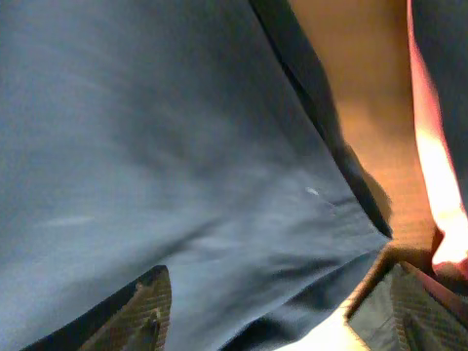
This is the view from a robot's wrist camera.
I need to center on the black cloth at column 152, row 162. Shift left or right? Pretty sure it's left.
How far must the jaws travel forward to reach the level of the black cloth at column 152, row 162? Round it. 8 cm along the approach axis.
